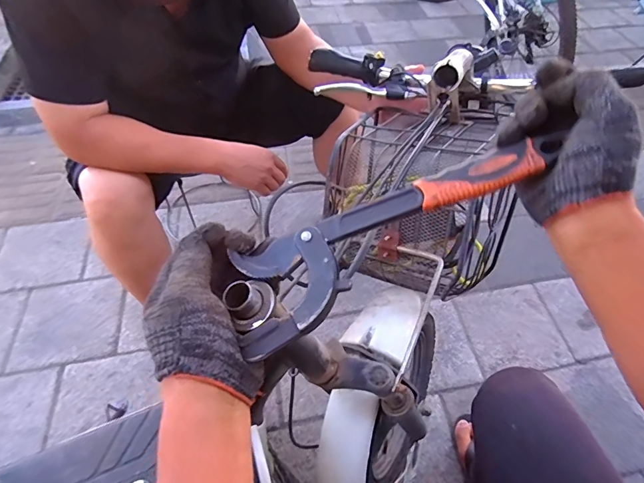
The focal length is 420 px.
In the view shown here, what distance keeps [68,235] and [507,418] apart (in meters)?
1.358

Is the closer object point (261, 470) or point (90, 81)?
point (261, 470)

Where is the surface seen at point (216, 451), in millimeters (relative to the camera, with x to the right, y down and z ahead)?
(-74, 150, 307)

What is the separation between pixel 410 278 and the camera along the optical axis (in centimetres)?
62.8

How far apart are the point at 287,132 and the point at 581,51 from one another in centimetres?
184.0

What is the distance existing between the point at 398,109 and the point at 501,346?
661 mm

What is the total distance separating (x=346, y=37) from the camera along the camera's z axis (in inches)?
78.41

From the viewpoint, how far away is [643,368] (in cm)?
32.6

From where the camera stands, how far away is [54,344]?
1117 mm

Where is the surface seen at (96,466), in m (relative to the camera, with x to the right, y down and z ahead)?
(-0.318, 0.321, 0.629)

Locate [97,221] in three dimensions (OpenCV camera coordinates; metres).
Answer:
(-0.379, -0.033, 0.751)

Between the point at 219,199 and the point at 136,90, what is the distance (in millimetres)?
617

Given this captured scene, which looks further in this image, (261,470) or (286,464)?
(286,464)

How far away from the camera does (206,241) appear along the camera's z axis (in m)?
0.367

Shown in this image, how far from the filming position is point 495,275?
117.3 cm

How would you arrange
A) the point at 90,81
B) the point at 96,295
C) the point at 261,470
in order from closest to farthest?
1. the point at 261,470
2. the point at 90,81
3. the point at 96,295

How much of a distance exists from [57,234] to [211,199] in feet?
1.540

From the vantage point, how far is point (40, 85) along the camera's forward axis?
0.686 m

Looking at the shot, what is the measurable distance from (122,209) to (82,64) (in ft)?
0.785

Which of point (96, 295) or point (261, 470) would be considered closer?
point (261, 470)

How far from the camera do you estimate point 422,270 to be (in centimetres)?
61.6

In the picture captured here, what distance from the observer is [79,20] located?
66.9 cm

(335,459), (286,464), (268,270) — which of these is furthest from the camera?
(286,464)
